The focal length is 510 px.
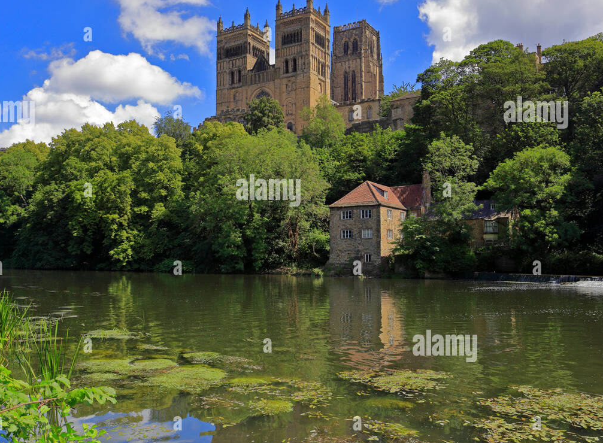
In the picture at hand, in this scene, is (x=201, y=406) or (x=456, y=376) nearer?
(x=201, y=406)

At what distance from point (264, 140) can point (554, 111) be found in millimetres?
32516

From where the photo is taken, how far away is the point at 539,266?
146ft

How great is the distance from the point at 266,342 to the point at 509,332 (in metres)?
9.10

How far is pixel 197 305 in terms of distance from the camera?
26.4 m

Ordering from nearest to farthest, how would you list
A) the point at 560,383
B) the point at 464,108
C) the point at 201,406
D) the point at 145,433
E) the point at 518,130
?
the point at 145,433 < the point at 201,406 < the point at 560,383 < the point at 518,130 < the point at 464,108

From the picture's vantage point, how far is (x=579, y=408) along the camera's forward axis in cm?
1017

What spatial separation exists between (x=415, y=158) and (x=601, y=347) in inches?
2090

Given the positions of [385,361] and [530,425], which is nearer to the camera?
[530,425]

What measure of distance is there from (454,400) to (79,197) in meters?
59.1

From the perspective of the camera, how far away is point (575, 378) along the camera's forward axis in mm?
12649

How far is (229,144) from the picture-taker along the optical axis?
197 feet

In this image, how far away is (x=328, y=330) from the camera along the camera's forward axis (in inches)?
756

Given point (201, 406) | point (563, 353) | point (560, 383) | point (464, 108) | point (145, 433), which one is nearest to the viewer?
point (145, 433)

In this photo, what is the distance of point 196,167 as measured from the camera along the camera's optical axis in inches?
2579

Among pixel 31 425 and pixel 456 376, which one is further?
pixel 456 376

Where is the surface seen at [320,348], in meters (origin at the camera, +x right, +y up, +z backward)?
(0.57, -3.92, -15.71)

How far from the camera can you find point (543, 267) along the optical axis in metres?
45.1

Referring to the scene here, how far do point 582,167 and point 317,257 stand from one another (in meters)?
26.5

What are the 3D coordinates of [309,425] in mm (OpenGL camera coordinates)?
(127, -3548, -8877)

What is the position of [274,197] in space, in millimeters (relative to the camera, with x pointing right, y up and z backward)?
(-2975, 2580, -55128)

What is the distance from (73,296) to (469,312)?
22.5 m

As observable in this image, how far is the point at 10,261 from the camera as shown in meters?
67.3
